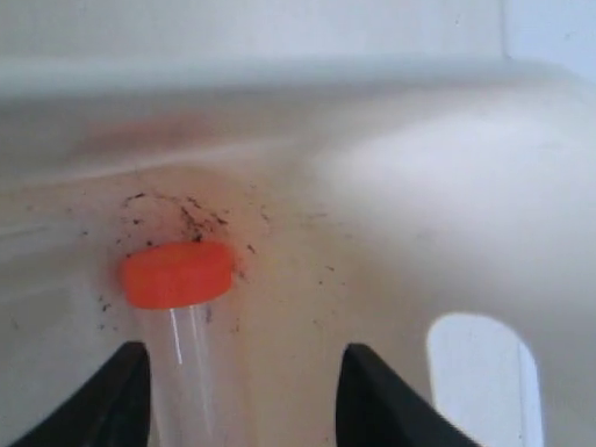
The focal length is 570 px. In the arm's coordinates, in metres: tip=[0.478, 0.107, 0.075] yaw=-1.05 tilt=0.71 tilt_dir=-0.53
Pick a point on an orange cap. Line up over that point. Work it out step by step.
Orange cap: pixel (176, 274)
Going straight down, the gripper lands at: (102, 324)
Error right in the image ≈ 0.014 m
Error up in the image ≈ 0.017 m
Image right, in the arm's axes = (cos(yaw), sin(yaw)) = (cos(-1.05), sin(-1.05)) = (0.498, -0.867)
Image up, in the arm's axes = (-sin(yaw), cos(yaw)) = (0.867, 0.498)
Move = error right × image right + error up × image up = 0.014 × (0.498, -0.867) + 0.017 × (0.867, 0.498) = (0.022, -0.004) m
Target = tip + move = (0.478, 0.107) + (0.022, -0.004) = (0.500, 0.103) m
Distance to move = √(0.022² + (-0.004)²) = 0.022 m
Lined up to begin with (within 0.02 m)? 0.022 ≥ 0.02, so no
